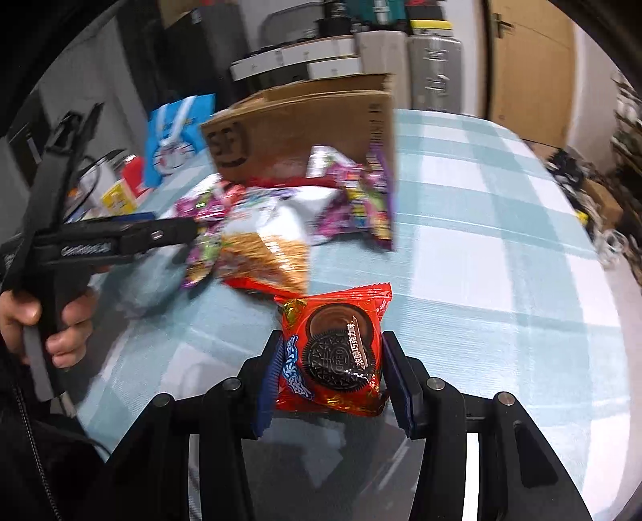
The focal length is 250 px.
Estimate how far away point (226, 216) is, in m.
0.202
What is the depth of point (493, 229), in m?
0.195
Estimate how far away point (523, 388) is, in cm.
10.9
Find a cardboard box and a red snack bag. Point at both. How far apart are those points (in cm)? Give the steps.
Cardboard box: at (266, 136), depth ≈ 21.5 cm
Red snack bag: at (331, 332), depth ≈ 10.8 cm
Gap across the image ≈ 18.2 cm
Depth gap = 21.5 - 10.8 = 10.7 cm
Distance = √(gap across the image² + depth gap²) = √(18.2² + 10.7²) = 21.1 cm
